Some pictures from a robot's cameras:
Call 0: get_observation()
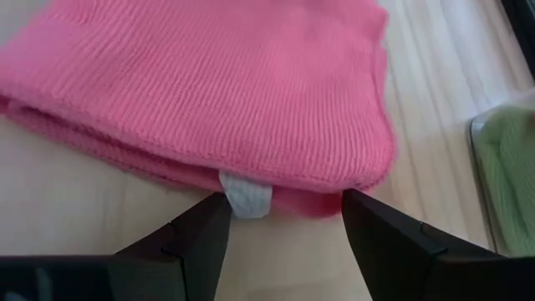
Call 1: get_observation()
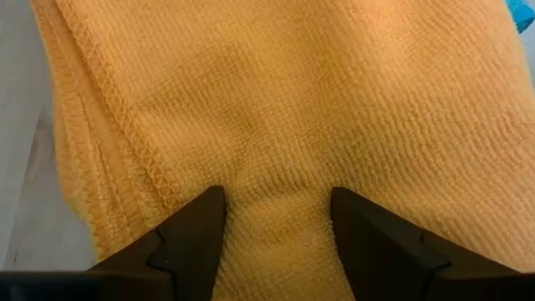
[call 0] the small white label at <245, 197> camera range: 103 mm
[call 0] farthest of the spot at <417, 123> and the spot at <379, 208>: the spot at <417, 123>
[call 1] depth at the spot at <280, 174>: 102 mm
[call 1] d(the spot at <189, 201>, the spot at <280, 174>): 28 mm
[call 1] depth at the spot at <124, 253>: 63 mm
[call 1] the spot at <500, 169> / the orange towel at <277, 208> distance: 66 mm
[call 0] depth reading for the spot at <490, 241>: 180 mm
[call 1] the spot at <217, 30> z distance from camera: 113 mm
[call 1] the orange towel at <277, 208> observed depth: 101 mm
